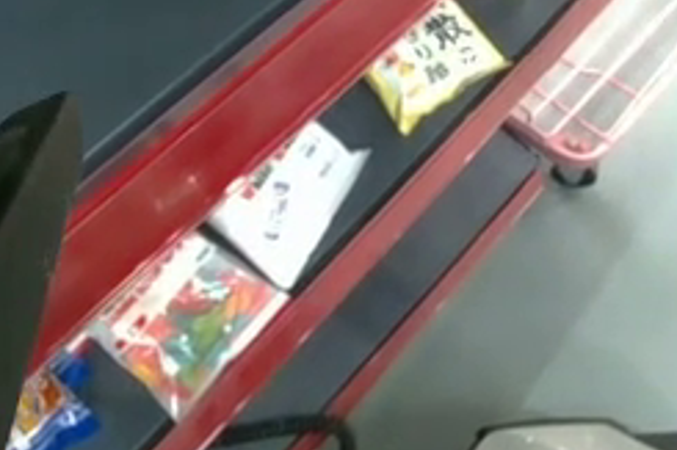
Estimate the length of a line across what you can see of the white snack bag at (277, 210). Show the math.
True size ≈ 12.3 cm
Edges: (248, 258), (325, 134)
Size in pixels = √((325 − 248)² + (258 − 134)²) = 146 px
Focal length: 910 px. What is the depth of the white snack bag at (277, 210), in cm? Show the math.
Distance = focal length × true size / size in pixels = 910 × 12.3 / 146 = 76.7 cm
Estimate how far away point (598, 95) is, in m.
1.316
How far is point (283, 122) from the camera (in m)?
0.349
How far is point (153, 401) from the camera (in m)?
0.661
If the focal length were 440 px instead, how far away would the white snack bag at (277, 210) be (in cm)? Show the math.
Distance = focal length × true size / size in pixels = 440 × 12.3 / 146 = 37.1 cm
